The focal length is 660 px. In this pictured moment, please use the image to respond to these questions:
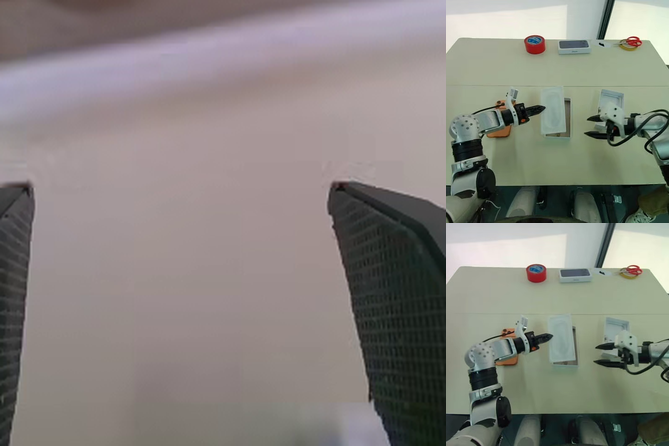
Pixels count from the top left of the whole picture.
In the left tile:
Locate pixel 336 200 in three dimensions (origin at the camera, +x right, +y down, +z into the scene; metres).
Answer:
(0.017, -0.004, 0.106)

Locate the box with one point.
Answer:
(269, 35)

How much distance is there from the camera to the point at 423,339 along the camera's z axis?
0.077m

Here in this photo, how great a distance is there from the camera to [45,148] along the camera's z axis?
0.524 ft

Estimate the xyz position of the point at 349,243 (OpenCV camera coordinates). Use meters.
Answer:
(0.018, 0.003, 0.101)

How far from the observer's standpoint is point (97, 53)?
17.4cm

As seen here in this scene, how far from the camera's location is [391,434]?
88 mm

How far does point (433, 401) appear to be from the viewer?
0.076m

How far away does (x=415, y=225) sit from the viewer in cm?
8.1

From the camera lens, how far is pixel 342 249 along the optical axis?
10.4 cm

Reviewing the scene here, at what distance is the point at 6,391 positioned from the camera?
78 millimetres
